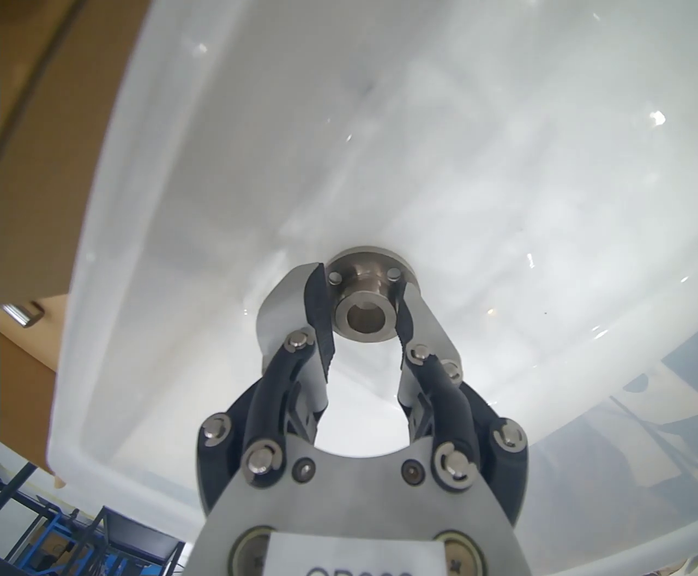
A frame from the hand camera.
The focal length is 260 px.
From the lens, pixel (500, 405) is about 19.1 centimeters away.
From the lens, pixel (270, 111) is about 10.6 centimeters away.
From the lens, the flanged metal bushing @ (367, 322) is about 13.7 centimeters away.
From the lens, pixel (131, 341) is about 18.1 centimeters away.
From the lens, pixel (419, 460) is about 6.1 centimeters away.
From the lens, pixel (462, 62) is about 9.2 centimeters away.
